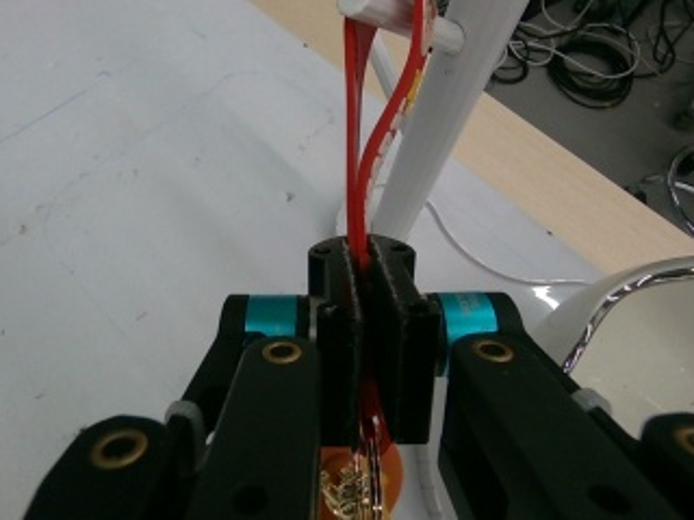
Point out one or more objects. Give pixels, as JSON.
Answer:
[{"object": "red strap", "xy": [352, 139]}]

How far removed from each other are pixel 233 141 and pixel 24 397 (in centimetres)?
16.9

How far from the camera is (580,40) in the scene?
1310 millimetres

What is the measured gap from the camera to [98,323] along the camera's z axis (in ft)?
0.711

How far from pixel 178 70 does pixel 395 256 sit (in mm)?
249

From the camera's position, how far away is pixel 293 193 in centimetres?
26.1

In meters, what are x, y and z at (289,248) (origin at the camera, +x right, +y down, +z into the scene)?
(-0.031, -0.006, 0.246)

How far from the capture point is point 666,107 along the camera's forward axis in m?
1.276

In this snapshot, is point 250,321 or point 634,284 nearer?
point 250,321

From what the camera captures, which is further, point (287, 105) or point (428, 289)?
point (287, 105)

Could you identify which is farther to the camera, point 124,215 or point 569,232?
point 569,232

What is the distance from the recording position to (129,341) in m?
0.215

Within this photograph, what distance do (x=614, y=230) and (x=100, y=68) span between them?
0.328 metres

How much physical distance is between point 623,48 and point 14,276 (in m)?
1.501

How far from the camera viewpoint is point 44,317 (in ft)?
0.703

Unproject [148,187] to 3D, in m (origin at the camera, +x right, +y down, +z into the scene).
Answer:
(-0.110, -0.040, 0.251)

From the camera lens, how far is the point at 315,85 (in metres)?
0.295

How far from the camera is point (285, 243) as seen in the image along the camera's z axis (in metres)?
0.247
